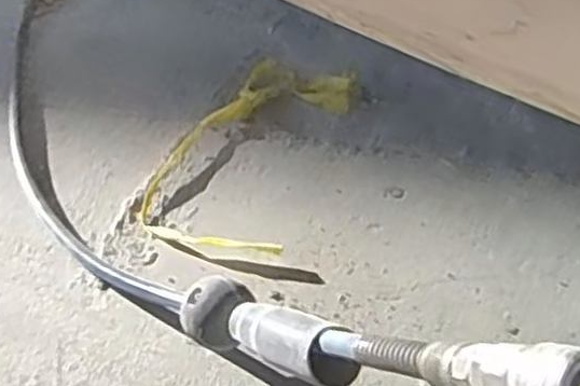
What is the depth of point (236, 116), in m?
0.692
